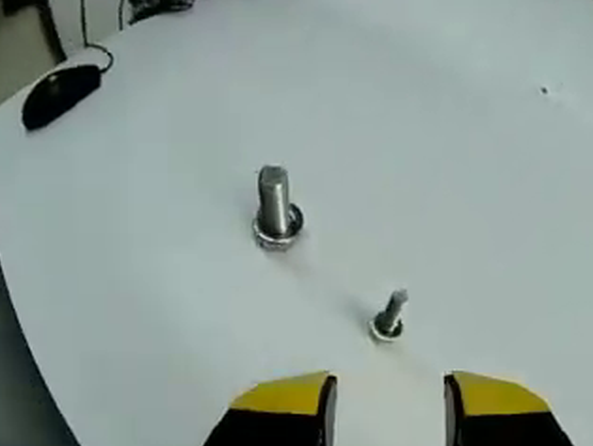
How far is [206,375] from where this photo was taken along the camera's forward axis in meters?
0.241

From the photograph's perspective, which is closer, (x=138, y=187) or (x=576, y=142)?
(x=138, y=187)

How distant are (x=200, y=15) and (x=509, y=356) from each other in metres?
0.558

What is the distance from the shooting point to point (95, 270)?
285 mm

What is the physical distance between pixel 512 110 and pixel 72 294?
464mm

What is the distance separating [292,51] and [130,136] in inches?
8.31

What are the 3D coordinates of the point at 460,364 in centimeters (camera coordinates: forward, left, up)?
(23.5, -10.4, -9.5)

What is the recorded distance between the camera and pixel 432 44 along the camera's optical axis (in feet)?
1.497

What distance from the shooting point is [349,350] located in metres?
0.247

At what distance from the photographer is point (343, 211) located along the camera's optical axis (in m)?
0.309

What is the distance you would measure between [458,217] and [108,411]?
301 mm

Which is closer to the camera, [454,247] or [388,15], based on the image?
[454,247]

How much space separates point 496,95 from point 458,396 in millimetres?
411

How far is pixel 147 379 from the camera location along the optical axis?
23.8cm

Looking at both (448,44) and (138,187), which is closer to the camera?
(138,187)

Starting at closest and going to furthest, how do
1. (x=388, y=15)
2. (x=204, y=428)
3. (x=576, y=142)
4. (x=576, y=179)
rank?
(x=204, y=428)
(x=576, y=179)
(x=576, y=142)
(x=388, y=15)

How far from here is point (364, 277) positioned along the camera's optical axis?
276mm

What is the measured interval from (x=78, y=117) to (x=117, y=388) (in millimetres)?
301

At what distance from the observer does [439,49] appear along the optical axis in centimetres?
44.8

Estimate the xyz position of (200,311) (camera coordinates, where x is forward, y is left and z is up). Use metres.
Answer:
(0.265, 0.067, -0.061)

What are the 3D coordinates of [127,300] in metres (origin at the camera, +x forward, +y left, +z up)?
(0.271, 0.126, -0.057)

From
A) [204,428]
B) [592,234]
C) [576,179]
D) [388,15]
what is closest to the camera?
[204,428]

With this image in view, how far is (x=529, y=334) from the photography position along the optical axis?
24.2 cm
